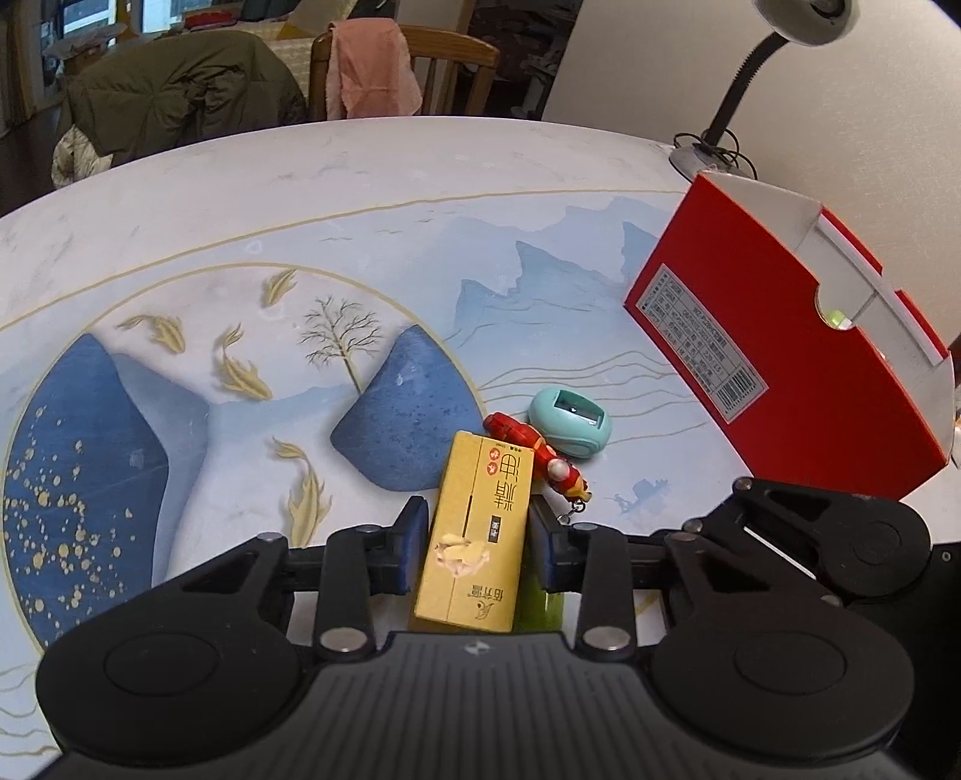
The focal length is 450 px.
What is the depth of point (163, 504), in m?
0.150
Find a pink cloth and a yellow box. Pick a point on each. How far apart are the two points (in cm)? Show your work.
Pink cloth: pixel (373, 72), depth ≈ 77.2 cm
Yellow box: pixel (487, 480), depth ≈ 15.0 cm
Difference across the image ≈ 77.5 cm
Depth difference = 77.2 - 15.0 = 62.2 cm
Straight-line distance = √(difference across the image² + depth difference²) = √(77.5² + 62.2²) = 99.4 cm
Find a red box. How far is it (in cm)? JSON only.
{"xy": [781, 372], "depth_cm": 20.4}
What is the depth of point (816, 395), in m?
0.187
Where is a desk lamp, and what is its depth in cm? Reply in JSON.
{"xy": [726, 109], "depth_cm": 49.7}
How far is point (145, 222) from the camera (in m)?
0.241
